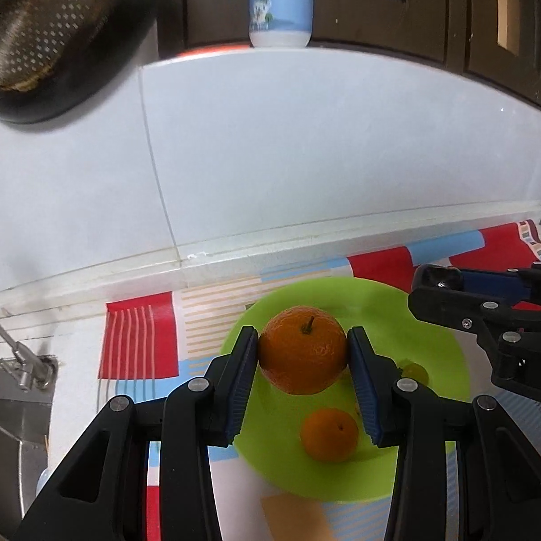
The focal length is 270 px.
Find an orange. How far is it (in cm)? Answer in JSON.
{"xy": [304, 342], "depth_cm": 10.1}
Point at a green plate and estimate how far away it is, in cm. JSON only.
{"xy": [269, 441], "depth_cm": 16.9}
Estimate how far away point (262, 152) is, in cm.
23.5
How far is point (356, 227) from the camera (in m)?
0.32
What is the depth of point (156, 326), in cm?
25.0
